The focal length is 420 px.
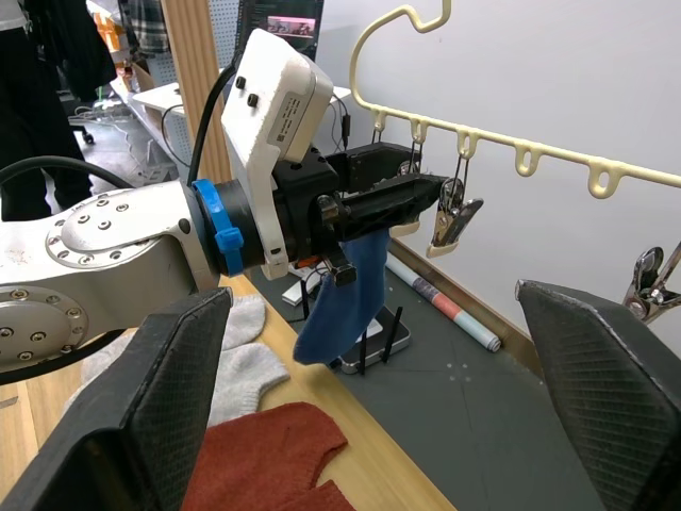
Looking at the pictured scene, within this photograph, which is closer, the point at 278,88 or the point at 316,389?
the point at 278,88

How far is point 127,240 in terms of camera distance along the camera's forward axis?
0.181 m

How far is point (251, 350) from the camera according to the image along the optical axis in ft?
1.314

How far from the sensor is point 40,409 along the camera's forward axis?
0.362 m

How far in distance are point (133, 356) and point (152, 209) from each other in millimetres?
134

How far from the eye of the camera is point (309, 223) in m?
0.210

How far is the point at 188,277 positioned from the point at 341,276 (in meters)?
0.075

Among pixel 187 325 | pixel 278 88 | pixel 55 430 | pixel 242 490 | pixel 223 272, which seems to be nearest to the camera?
pixel 55 430

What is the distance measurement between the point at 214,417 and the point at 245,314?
0.118 metres

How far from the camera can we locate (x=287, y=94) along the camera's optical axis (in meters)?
0.158

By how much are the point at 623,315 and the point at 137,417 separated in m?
0.084

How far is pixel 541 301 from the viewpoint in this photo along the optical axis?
0.098m

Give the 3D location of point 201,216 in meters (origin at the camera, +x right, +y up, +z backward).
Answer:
(-0.066, 0.018, -0.198)

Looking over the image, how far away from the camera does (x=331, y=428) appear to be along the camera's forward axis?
343 millimetres

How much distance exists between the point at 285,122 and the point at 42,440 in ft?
1.142

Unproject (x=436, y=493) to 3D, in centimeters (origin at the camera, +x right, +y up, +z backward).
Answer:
(7.1, -17.7, -30.8)

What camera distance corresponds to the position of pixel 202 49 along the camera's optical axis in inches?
17.78

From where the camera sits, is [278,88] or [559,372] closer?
[559,372]

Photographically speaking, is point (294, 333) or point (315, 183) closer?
point (315, 183)

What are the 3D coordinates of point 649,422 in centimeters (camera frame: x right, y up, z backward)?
(4.6, -2.5, -6.2)

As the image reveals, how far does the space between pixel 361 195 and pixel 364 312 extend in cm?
13.0

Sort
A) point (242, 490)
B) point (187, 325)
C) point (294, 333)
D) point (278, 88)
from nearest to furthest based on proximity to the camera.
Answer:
point (187, 325), point (278, 88), point (242, 490), point (294, 333)

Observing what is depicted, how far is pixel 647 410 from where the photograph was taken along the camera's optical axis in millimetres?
63
